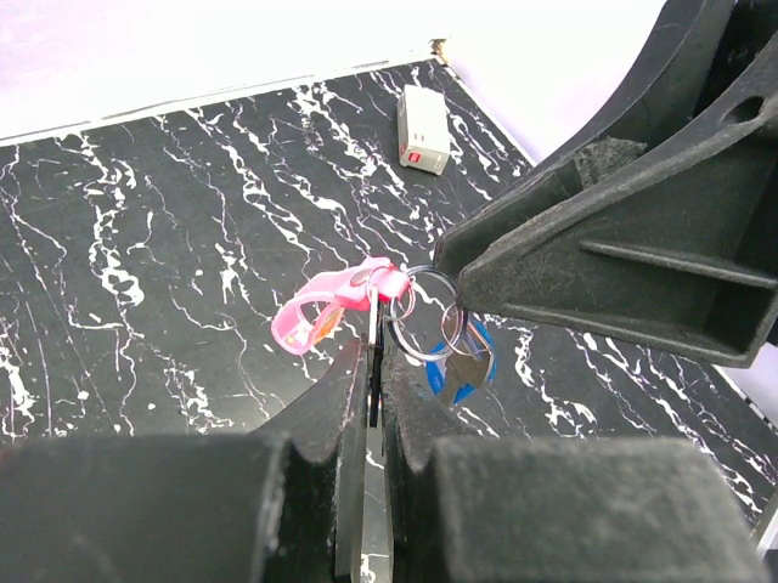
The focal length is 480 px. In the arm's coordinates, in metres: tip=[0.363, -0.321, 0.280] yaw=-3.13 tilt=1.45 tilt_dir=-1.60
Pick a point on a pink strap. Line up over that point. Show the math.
Pink strap: at (344, 288)
Where the gripper would land: (264, 496)
Error right in the image ≈ -0.012 m (as if seen from straight overhead; perspective puts the point's pixel right of the landing spot)
Error up in the image ≈ 0.022 m
Image right, in the arm's axes = (cos(yaw), sin(yaw)) = (cos(-3.13), sin(-3.13)) = (-1.000, -0.012)
Image up, in the arm's axes = (-sin(yaw), cos(yaw)) = (0.012, -1.000)
Move = error right * image right + error up * image up = -0.012 * (-1.000, -0.012) + 0.022 * (0.012, -1.000) = (0.012, -0.022) m
New position = tip + move = (0.363, -0.321) + (0.012, -0.022) = (0.375, -0.343) m
Length of the move = sqrt(0.012^2 + (-0.022)^2) = 0.025 m
Lined up to begin with (within 0.02 m)? 0.025 >= 0.02, so no
